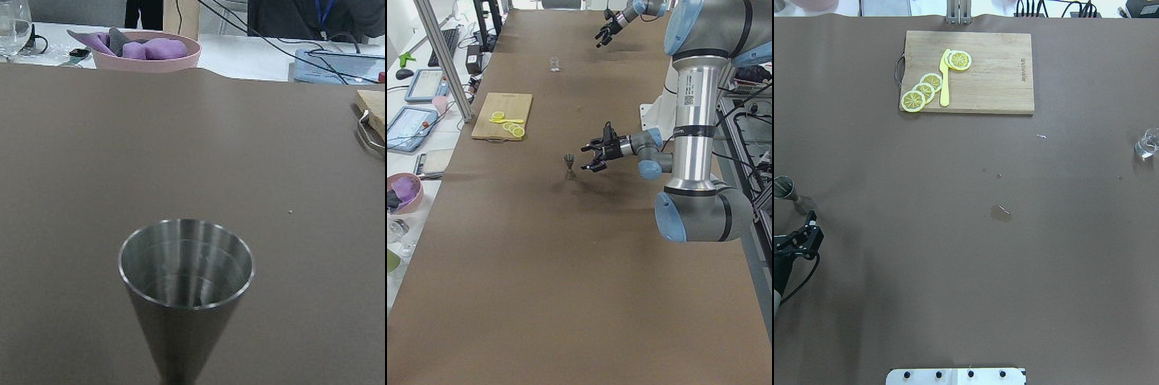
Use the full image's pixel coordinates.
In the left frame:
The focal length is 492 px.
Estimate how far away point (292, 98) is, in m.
0.653
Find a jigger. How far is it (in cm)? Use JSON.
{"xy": [185, 289], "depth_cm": 19.6}
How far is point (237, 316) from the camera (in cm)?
30.2
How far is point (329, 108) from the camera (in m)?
0.629
